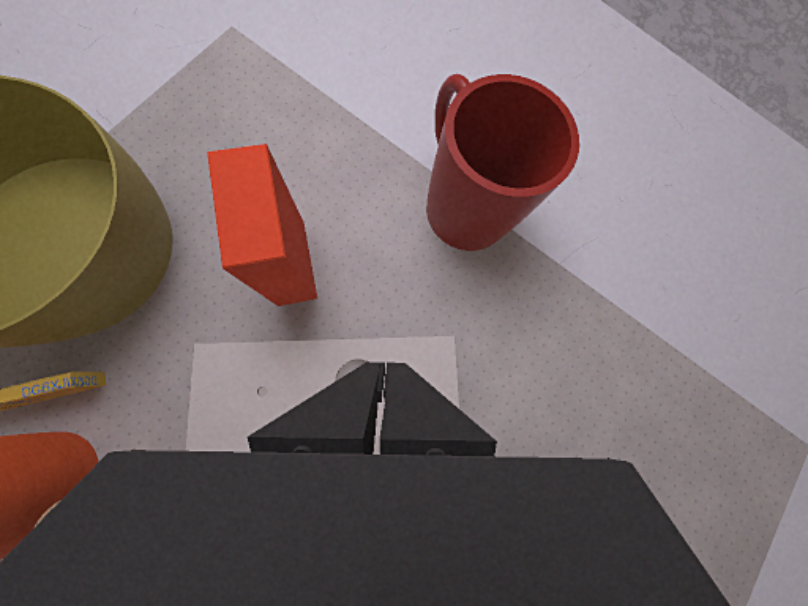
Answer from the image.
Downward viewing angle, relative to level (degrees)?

78

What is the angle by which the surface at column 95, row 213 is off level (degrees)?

0

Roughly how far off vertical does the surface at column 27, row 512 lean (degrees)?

3

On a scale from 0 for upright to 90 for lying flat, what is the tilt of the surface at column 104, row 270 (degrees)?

2

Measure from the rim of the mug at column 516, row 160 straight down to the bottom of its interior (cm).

8.7

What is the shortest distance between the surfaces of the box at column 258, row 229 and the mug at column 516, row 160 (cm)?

9.5

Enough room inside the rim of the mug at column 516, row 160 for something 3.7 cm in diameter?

Yes.

